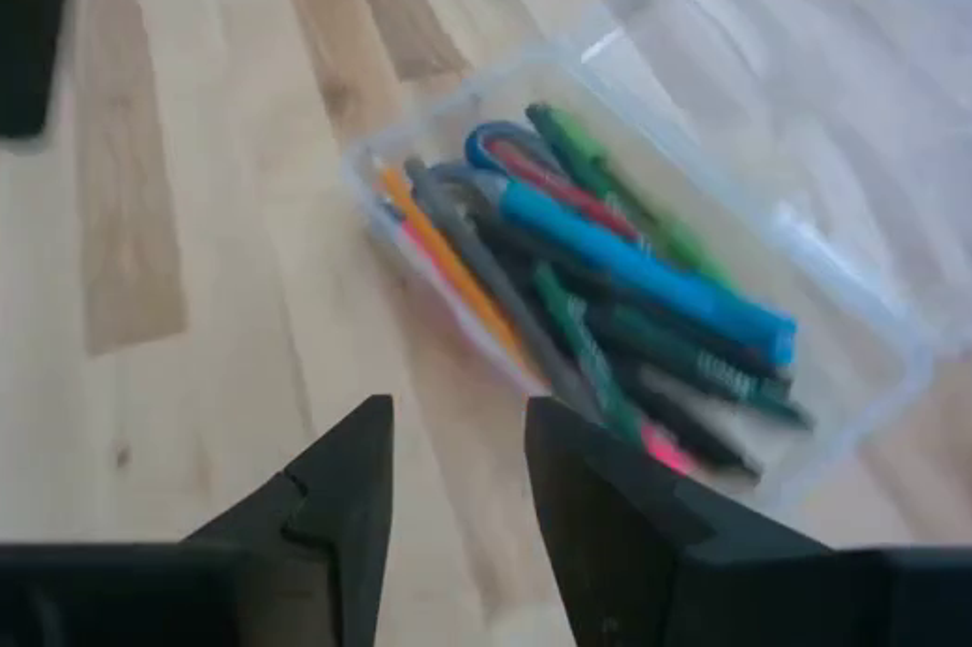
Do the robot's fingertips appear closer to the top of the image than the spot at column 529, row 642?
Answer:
Yes.
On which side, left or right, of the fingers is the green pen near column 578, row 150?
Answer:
Right.
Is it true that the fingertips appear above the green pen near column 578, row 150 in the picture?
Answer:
No.
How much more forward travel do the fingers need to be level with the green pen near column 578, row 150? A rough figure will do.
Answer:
20 centimeters.
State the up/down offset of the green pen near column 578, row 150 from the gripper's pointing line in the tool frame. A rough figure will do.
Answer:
Up 3 centimeters.
